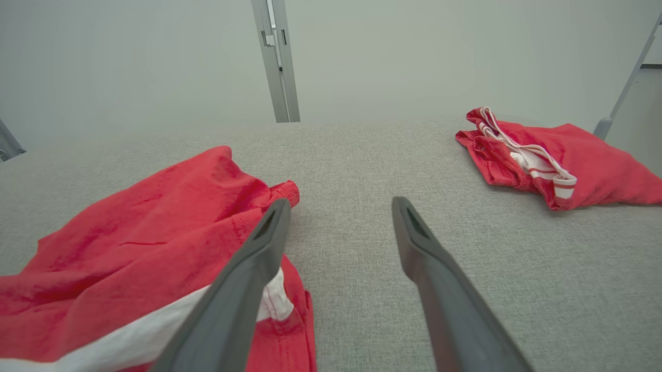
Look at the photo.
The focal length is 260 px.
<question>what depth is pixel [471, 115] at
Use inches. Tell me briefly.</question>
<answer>Seen from the camera, pixel [471, 115] lies at a depth of 14.2 inches.</answer>
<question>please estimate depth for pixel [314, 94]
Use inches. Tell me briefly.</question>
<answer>The estimated depth of pixel [314, 94] from the camera is 29.7 inches.</answer>
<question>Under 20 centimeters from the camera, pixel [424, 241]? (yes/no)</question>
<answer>Yes</answer>
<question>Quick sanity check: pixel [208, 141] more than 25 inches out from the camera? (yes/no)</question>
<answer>No</answer>
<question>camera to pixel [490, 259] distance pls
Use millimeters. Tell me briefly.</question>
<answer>The range from the camera to pixel [490, 259] is 206 millimeters.</answer>
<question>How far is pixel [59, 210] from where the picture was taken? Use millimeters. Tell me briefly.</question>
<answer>From where the picture was taken, pixel [59, 210] is about 287 millimeters away.</answer>
